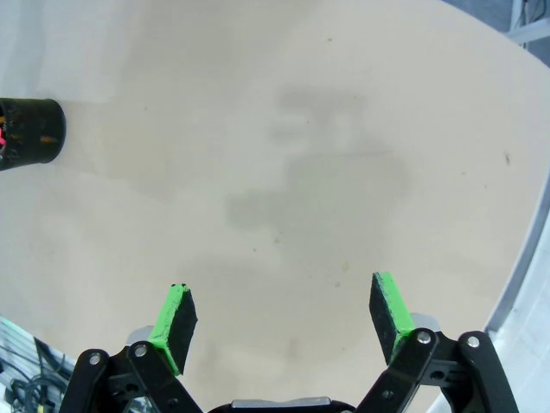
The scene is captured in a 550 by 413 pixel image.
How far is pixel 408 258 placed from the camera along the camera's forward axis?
1.044 ft

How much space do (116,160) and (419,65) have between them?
33.8 centimetres

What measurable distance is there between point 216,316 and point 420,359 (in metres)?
0.30

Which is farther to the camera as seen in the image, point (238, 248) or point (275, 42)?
point (238, 248)

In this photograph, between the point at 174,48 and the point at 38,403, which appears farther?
the point at 38,403

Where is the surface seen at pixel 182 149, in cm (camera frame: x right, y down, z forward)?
(-9.4, -5.8, 30.6)

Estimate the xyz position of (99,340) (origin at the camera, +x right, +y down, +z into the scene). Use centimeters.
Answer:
(-24.9, 18.7, 36.5)

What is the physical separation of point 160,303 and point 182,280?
0.05m

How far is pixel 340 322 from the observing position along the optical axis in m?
0.34

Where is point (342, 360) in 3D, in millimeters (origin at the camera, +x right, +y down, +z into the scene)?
(83, 190, 350)

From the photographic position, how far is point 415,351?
8.4cm

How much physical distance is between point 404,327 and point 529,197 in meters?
0.34

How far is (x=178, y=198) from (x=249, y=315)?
5.98 inches

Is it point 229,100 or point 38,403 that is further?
point 38,403

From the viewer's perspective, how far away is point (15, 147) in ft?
0.76

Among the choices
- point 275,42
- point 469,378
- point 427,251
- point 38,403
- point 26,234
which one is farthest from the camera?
point 38,403

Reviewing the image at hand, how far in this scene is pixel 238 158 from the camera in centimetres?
30.6

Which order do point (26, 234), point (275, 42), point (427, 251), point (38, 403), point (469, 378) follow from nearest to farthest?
point (469, 378) < point (275, 42) < point (427, 251) < point (26, 234) < point (38, 403)

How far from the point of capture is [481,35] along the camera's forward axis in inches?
10.29

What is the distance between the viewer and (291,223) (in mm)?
316

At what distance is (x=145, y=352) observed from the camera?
0.09 meters

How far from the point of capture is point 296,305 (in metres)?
0.34

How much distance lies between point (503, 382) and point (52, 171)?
1.438ft
